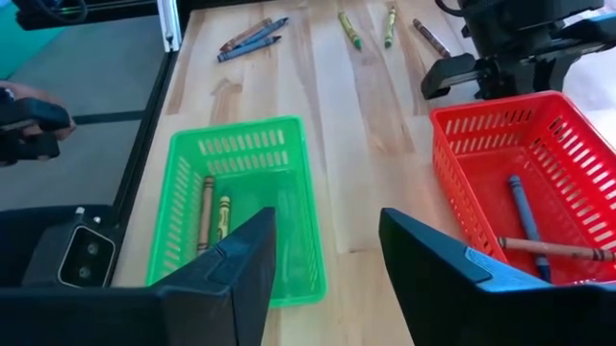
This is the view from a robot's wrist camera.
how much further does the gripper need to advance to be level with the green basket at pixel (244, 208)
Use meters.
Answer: 0.157 m more.
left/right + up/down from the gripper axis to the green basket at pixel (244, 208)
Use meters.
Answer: You'd move 0.065 m to the left and 0.074 m down.
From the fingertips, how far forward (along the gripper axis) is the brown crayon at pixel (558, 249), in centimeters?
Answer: Approximately 9.1 cm.
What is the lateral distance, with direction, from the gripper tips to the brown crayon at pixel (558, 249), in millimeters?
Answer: Estimate: 169 mm to the right.
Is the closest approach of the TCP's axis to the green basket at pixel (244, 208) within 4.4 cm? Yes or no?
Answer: No.
